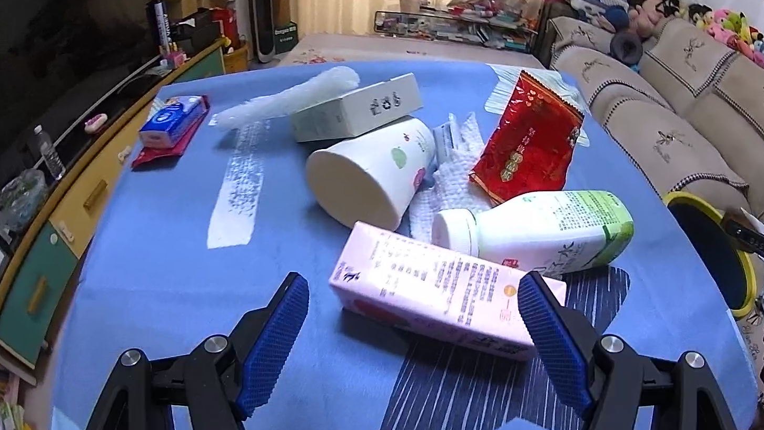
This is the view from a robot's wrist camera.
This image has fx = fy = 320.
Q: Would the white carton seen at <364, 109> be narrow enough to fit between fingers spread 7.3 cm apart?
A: Yes.
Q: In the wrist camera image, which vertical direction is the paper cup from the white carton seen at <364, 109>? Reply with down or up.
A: Down.
